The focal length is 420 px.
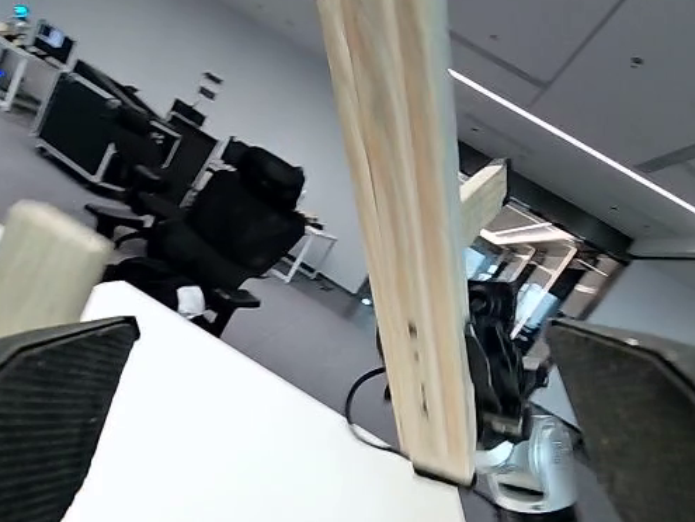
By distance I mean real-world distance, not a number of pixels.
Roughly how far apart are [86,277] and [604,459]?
18.4 cm

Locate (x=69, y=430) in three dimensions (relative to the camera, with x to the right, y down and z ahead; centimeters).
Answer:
(-4.6, 2.8, 6.7)

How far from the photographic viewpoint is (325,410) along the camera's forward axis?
703 mm

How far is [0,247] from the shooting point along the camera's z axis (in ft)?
0.534

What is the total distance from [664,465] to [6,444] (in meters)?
0.089

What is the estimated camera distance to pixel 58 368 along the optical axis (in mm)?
65

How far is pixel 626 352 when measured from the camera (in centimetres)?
7.1

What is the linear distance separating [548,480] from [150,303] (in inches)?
25.33

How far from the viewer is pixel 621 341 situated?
74mm

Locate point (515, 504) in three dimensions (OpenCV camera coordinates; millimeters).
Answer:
(138, 200, 337)

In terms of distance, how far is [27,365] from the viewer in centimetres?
5.8

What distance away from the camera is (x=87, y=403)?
73 millimetres

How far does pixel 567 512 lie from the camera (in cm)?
33.6

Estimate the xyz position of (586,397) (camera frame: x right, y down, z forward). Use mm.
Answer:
(43, 25, 75)

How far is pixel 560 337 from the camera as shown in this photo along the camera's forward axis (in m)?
0.086
